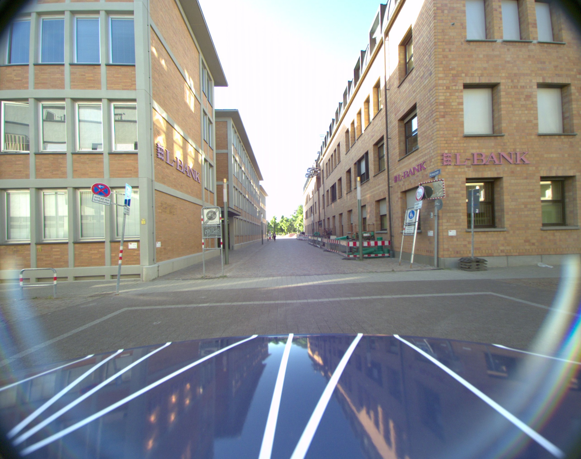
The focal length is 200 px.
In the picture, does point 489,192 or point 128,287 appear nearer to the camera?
point 128,287

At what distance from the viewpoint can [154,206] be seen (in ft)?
26.4

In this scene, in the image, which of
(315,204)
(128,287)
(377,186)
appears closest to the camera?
(128,287)

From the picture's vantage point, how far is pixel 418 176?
9.13 meters

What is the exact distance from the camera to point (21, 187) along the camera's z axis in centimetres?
716

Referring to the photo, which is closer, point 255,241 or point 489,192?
point 489,192

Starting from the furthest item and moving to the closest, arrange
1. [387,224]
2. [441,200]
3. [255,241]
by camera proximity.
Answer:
[255,241] → [387,224] → [441,200]

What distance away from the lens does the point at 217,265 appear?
36.9ft

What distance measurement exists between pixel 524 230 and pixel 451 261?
3.22 m

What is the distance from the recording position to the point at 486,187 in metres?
8.81

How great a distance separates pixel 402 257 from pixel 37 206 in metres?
15.4

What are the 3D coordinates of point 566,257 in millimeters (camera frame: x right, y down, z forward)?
(10968, 1021, 8134)

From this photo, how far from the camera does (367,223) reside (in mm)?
14834

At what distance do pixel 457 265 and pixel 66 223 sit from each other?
14.6 metres

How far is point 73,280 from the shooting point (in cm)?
725

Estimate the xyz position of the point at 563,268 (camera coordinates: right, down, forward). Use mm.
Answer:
(10702, 1452, 8028)

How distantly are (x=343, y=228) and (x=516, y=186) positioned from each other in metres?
13.4

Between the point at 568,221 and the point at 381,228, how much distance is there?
24.6ft

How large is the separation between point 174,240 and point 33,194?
15.4ft

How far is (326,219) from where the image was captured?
29.3m

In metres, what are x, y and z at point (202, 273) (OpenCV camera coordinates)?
(-3.94, 1.85, 8.96)

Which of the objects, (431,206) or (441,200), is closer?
(441,200)

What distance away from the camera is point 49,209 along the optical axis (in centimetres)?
738
